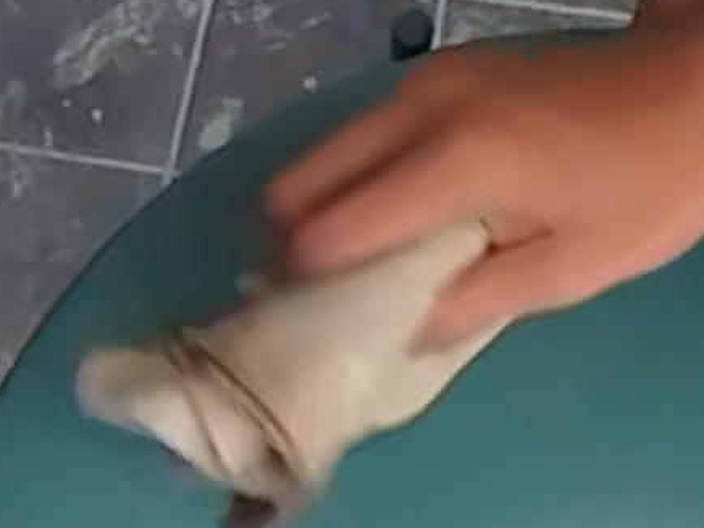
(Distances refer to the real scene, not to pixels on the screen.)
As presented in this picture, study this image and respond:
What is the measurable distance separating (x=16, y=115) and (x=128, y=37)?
0.115 metres

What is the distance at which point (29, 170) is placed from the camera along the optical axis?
958mm

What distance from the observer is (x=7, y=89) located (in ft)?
3.194

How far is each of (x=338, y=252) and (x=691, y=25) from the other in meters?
0.115

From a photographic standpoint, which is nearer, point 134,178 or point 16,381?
point 16,381

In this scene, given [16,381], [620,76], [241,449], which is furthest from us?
[16,381]

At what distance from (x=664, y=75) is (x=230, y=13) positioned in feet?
2.391

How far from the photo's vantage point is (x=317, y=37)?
3.260ft

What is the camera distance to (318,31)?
0.995 metres

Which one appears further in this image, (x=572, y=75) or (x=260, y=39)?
(x=260, y=39)

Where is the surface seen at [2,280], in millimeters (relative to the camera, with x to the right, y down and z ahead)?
(-282, 13, 940)

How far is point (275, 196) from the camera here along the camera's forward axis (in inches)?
12.21

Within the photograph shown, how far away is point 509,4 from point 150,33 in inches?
12.04

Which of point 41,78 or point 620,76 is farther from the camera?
point 41,78

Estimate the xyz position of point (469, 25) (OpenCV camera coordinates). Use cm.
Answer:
(9.8, -20.1, 99.1)

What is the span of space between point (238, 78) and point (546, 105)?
2.317ft

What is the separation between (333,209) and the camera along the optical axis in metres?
0.298

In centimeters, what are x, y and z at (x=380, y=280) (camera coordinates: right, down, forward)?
(0.7, 0.4, 28.8)

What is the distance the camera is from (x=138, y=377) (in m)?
0.293

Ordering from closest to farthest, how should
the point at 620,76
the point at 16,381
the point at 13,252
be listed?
the point at 620,76
the point at 16,381
the point at 13,252

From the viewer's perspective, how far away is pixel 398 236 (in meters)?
0.293

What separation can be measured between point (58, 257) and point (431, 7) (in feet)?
1.241

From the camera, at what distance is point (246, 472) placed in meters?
0.281
